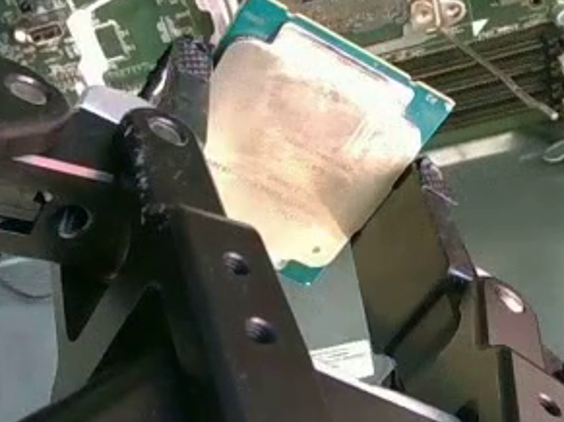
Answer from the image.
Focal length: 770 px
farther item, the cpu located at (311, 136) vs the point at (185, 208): the cpu located at (311, 136)
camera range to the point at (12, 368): 311 mm
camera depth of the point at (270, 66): 136 mm
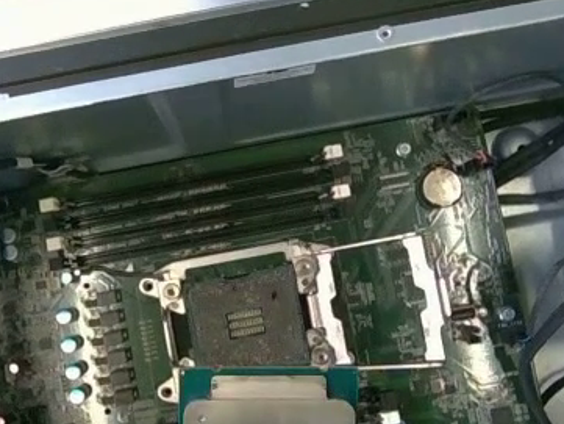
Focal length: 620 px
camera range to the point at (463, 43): 197 mm
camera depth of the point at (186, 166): 328 mm
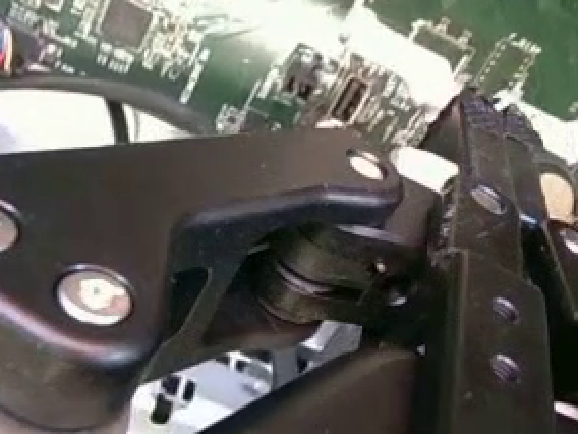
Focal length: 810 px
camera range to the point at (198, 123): 213 mm
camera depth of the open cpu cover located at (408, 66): 213 mm
